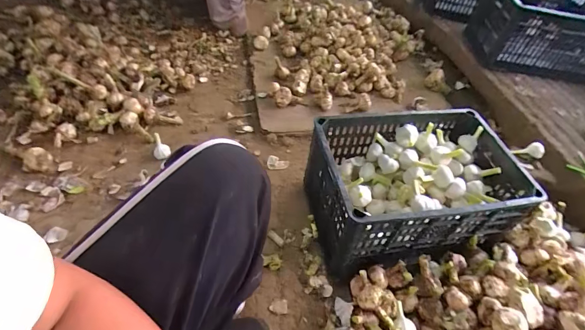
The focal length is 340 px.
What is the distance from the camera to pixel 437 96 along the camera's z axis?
1.332 metres

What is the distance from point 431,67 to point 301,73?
1.817ft

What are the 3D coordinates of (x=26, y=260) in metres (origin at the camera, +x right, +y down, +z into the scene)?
(-0.204, 0.073, 0.266)

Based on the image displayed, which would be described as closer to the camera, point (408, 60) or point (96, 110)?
point (96, 110)

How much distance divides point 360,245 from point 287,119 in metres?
0.552

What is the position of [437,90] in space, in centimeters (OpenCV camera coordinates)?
(57.2, -29.2, 130.6)

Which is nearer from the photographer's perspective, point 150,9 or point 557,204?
point 557,204

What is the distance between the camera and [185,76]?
1233 millimetres

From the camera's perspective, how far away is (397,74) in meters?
1.304

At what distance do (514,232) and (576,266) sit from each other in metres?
0.131

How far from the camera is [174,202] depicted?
37.9 centimetres

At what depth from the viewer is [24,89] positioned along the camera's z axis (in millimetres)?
1142

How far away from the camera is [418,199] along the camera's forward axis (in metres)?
0.734

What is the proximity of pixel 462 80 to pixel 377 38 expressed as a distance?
1.251 feet

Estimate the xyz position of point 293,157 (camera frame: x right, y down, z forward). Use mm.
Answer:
(2, -22, 1028)

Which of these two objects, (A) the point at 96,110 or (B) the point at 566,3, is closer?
(A) the point at 96,110

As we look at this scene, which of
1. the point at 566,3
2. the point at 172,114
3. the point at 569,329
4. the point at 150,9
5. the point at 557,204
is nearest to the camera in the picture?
the point at 569,329

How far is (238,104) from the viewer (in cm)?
120.9

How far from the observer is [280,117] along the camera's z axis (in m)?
1.120

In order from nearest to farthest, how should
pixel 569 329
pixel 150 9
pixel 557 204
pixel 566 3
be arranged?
1. pixel 569 329
2. pixel 557 204
3. pixel 566 3
4. pixel 150 9

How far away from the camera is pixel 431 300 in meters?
0.720

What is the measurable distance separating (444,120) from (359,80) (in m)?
0.440

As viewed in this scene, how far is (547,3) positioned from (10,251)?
174.4 centimetres
